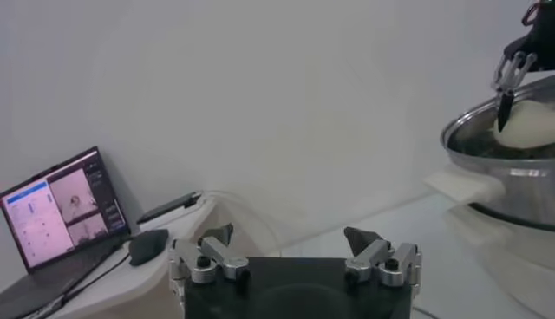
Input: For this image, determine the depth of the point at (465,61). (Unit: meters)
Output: Roughly 0.604 meters
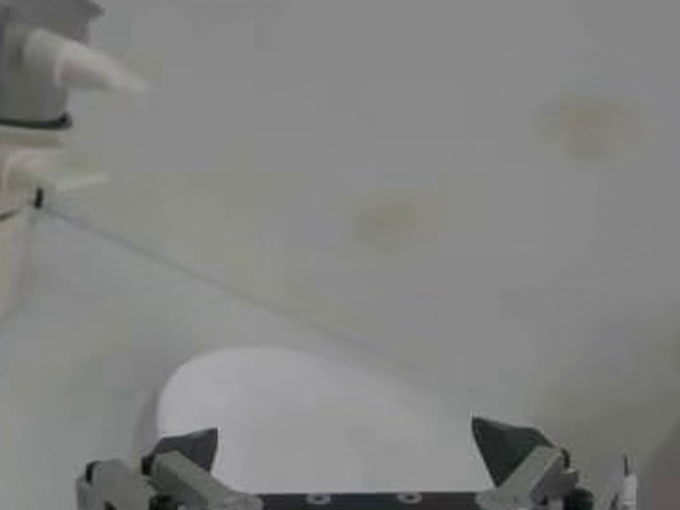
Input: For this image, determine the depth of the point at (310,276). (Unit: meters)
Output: Roughly 0.705 meters
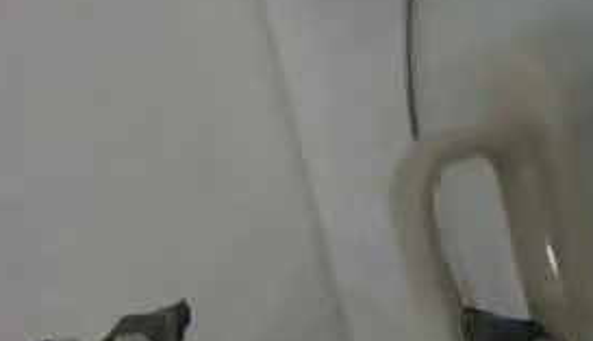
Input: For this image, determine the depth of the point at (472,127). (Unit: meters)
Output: Roughly 0.290 meters
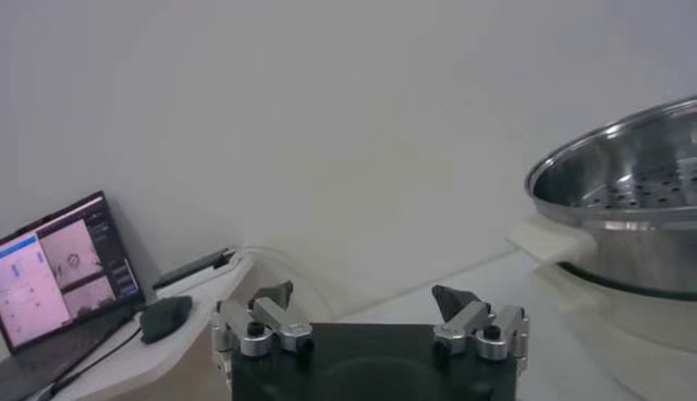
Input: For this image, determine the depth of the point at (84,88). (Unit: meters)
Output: Roughly 0.697 meters
